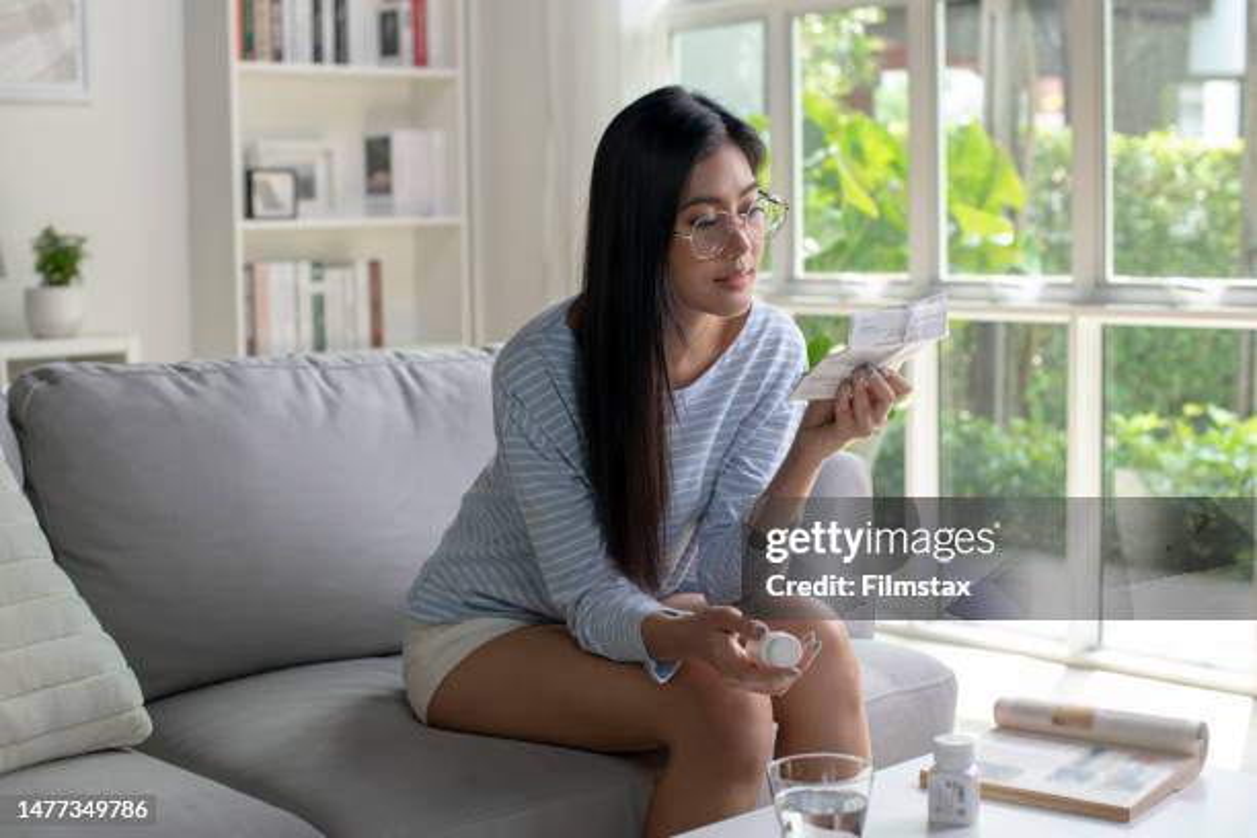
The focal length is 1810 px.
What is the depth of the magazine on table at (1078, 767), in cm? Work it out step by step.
Endpoints: (975, 742), (1200, 773)
Real span: about 23.2 cm
Span in the image = sqrt((1200 - 975)^2 + (773 - 742)^2) = 227 px
Distance from the camera = focal length * real span / span in the image = 1810 * 23.2 / 227 = 185.0 cm
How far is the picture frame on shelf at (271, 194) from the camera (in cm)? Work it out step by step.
Endpoints: (271, 168), (271, 220)
Real span: about 13.3 cm
Span in the image = 220 - 168 = 52 px
Distance from the camera = focal length * real span / span in the image = 1810 * 13.3 / 52 = 462.9 cm
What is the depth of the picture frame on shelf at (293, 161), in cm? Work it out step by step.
Endpoints: (247, 166), (334, 166)
Real span: about 22.9 cm
Span in the image = 334 - 247 = 87 px
Distance from the camera = focal length * real span / span in the image = 1810 * 22.9 / 87 = 476.4 cm
